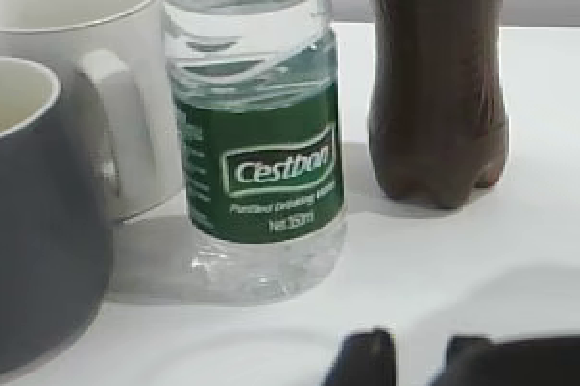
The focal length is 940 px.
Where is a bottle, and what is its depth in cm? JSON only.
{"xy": [248, 6], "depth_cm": 30.1}
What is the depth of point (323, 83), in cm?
32.4
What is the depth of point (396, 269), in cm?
36.3
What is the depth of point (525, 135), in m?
0.457
